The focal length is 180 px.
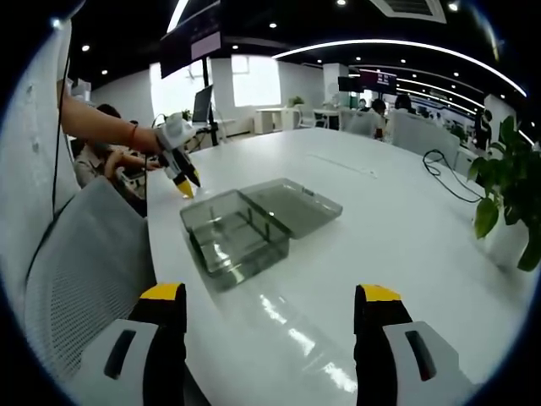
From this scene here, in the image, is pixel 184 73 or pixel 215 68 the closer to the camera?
pixel 184 73

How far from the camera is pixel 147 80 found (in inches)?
113.04

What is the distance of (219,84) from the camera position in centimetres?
391.8

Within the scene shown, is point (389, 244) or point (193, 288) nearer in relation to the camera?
point (193, 288)

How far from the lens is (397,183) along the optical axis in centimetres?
42.4

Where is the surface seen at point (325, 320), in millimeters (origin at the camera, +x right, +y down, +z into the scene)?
(60, 125, 162)

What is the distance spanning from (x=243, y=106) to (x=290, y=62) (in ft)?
7.887

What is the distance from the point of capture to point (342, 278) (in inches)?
8.13

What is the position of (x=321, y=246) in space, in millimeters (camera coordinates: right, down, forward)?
(76, 60, 260)

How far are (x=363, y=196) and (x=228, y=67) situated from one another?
17.647 ft

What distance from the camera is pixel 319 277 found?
214mm

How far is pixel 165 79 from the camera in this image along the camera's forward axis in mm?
3125

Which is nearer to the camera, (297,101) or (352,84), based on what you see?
(352,84)

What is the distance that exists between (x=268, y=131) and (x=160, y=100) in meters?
3.145

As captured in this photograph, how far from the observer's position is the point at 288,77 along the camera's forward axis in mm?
4776

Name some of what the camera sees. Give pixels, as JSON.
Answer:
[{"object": "mesh chair", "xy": [85, 262]}]

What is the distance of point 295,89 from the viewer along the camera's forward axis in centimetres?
506.1

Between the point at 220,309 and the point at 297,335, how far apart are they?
93mm
